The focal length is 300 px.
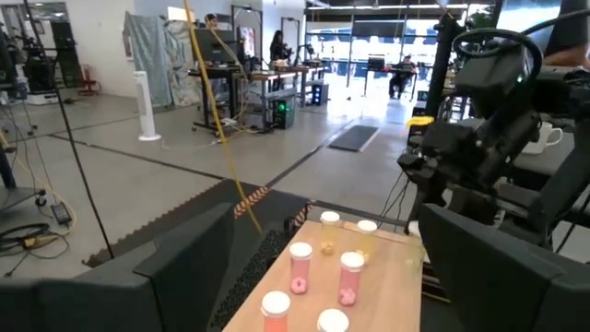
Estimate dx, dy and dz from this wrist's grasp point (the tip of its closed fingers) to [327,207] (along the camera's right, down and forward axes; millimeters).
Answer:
(249, 315, 2444)

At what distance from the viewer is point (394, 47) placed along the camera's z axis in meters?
5.156

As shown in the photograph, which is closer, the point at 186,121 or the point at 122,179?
the point at 122,179

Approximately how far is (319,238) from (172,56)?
568.6 centimetres

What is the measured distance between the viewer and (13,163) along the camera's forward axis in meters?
2.949

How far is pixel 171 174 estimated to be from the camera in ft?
10.256

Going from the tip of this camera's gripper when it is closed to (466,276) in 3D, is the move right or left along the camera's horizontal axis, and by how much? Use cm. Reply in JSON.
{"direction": "right", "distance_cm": 3.6}

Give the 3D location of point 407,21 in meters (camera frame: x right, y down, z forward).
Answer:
(1.841, -2.467, 4.972)

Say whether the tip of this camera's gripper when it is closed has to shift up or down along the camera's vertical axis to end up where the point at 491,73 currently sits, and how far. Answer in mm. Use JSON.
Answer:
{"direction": "up", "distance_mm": 121}

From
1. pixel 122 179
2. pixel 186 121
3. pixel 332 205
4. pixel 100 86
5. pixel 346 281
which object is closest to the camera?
pixel 346 281

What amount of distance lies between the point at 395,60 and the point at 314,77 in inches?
57.07

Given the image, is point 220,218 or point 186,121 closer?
point 220,218

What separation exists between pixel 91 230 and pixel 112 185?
739 millimetres

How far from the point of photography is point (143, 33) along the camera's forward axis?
4.778m

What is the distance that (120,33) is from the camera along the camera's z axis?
17.143 ft

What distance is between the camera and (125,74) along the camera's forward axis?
5.538 meters

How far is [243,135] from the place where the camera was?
446.2cm

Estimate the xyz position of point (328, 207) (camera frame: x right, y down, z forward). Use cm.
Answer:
(26.8, 33.5, 255.9)

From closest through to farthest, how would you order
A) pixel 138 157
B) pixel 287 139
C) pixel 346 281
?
pixel 346 281 → pixel 138 157 → pixel 287 139

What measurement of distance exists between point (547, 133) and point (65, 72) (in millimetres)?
7254

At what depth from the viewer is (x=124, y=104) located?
563.1 cm

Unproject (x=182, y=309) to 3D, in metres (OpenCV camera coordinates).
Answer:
(-0.028, 0.034, 0.071)

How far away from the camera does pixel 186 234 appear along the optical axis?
0.080m

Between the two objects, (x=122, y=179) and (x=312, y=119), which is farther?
(x=312, y=119)

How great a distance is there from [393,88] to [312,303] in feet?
18.163

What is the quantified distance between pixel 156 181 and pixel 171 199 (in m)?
0.462

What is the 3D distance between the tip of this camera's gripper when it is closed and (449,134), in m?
0.283
